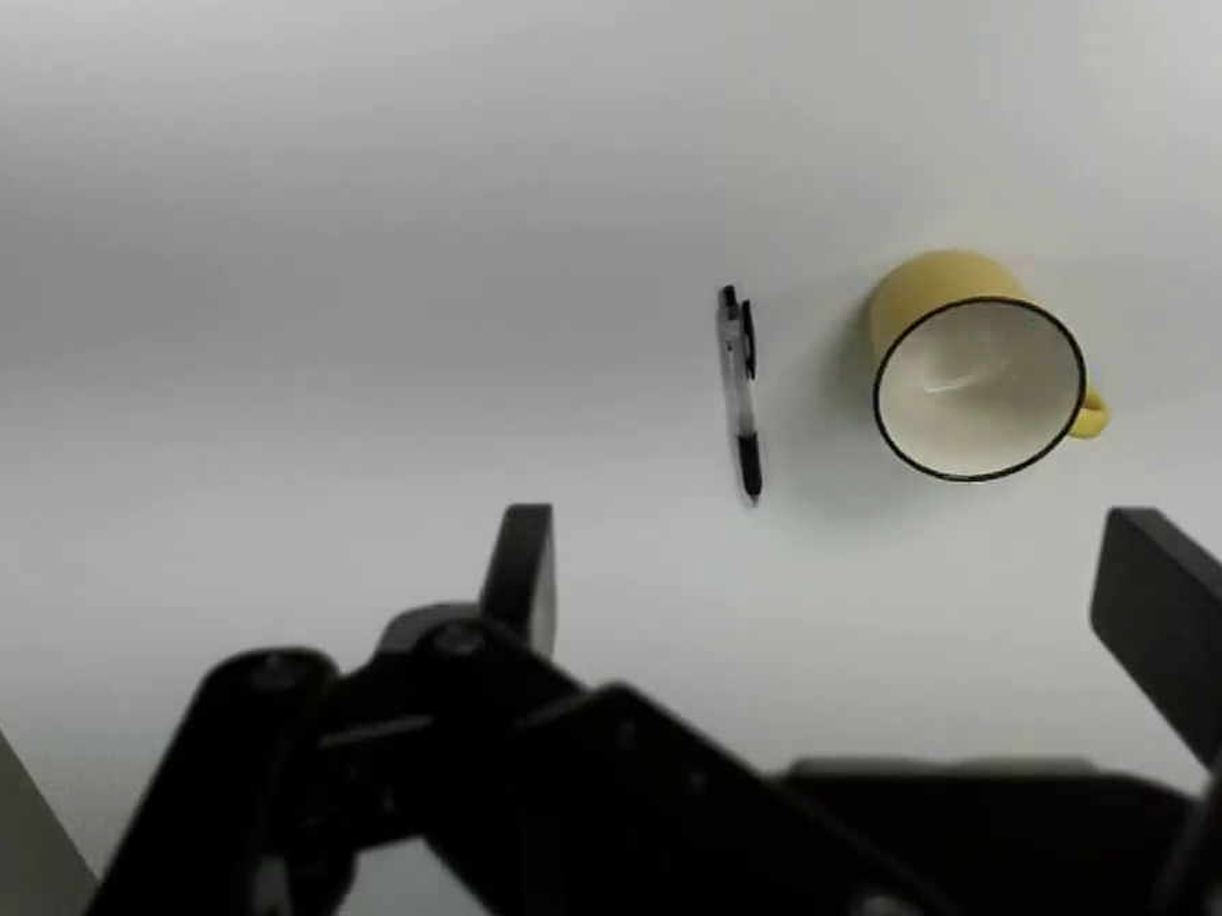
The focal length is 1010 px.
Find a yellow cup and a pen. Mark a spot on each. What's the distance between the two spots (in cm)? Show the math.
Yellow cup: pixel (984, 393), depth ≈ 53.9 cm
Pen: pixel (731, 311), depth ≈ 55.3 cm
Gap across the image ≈ 14.1 cm
Depth gap = 55.3 - 53.9 = 1.4 cm
Total distance = √(gap across the image² + depth gap²) = √(14.1² + 1.4²) = 14.2 cm
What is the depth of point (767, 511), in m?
0.625
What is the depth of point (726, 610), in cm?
66.8
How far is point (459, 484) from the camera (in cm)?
63.0
